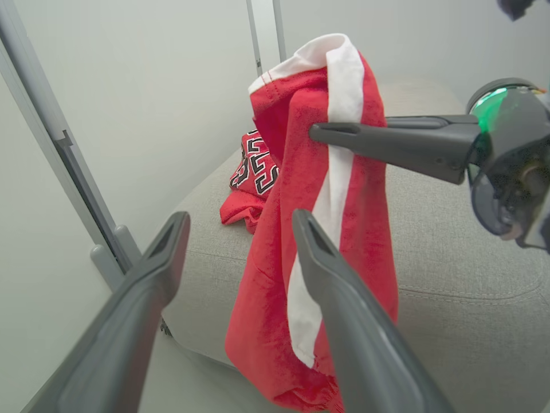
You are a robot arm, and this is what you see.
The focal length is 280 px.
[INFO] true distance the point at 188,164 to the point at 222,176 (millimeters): 425
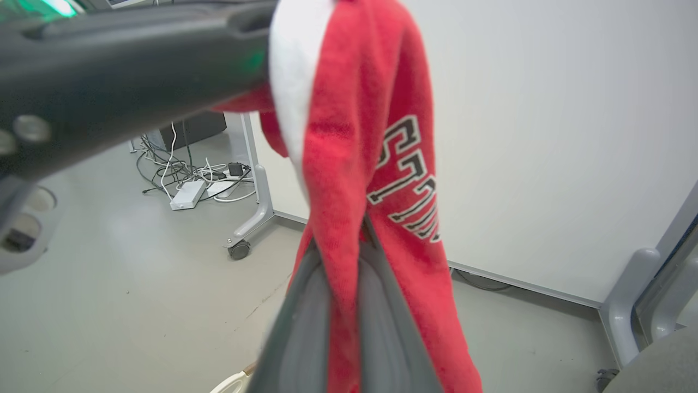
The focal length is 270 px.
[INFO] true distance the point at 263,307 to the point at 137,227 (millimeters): 693
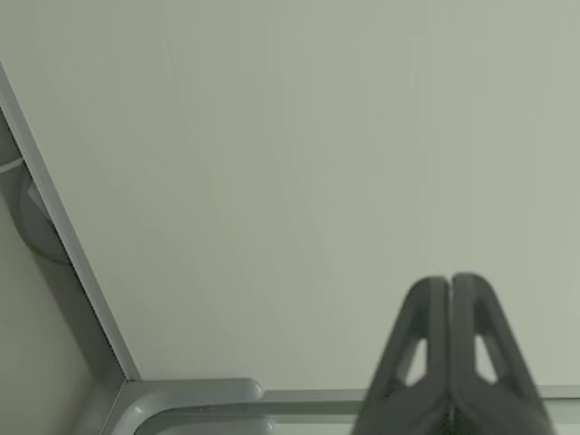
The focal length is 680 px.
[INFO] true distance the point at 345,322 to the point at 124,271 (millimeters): 270
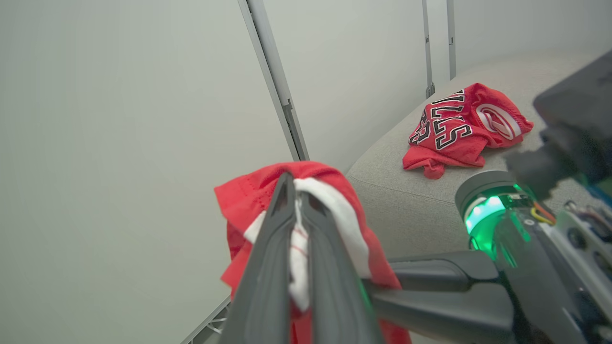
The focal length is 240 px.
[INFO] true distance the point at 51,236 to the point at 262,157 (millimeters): 474
